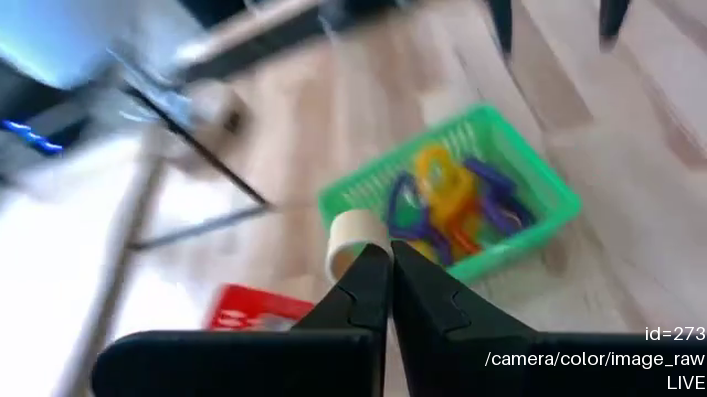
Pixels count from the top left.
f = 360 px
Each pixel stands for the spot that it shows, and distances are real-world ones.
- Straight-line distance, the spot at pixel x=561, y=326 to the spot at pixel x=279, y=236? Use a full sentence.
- Measured point to point, the spot at pixel x=561, y=326 and the spot at pixel x=279, y=236 are 10.1 in apart.
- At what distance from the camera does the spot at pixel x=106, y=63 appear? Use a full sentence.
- The picture puts the spot at pixel x=106, y=63 at a depth of 15.3 in.
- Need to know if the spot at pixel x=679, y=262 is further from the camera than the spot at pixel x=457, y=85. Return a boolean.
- False
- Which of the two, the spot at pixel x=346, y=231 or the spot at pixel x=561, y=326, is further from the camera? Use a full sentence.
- Of the pair the spot at pixel x=346, y=231 and the spot at pixel x=561, y=326, the one farther out is the spot at pixel x=561, y=326.
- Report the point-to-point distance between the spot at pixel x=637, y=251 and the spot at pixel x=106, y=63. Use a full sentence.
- The distance from the spot at pixel x=637, y=251 to the spot at pixel x=106, y=63 is 20.4 in.
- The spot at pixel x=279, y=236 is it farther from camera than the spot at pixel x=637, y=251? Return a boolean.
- True
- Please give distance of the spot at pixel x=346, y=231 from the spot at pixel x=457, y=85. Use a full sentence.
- The distance separating the spot at pixel x=346, y=231 and the spot at pixel x=457, y=85 is roughly 12.1 in.
